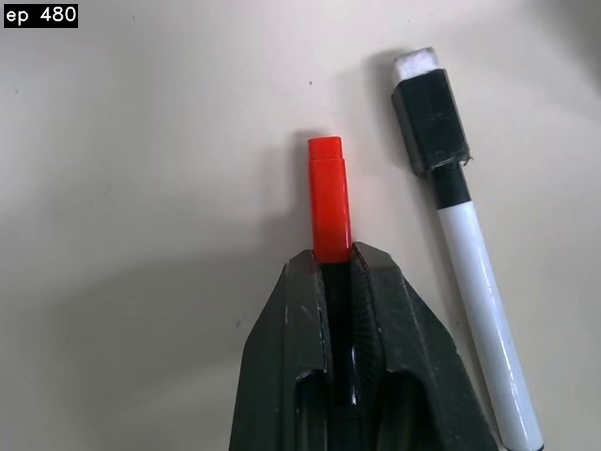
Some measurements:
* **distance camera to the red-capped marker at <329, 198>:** 10 centimeters
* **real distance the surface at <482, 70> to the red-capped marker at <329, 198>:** 6 centimeters
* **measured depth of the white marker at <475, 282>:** 10 centimeters
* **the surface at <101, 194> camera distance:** 11 centimeters
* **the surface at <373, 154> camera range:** 11 centimeters
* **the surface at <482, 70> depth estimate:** 11 centimeters
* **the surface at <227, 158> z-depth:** 11 centimeters
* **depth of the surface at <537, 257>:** 10 centimeters
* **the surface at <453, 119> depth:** 10 centimeters
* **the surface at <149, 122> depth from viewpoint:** 11 centimeters
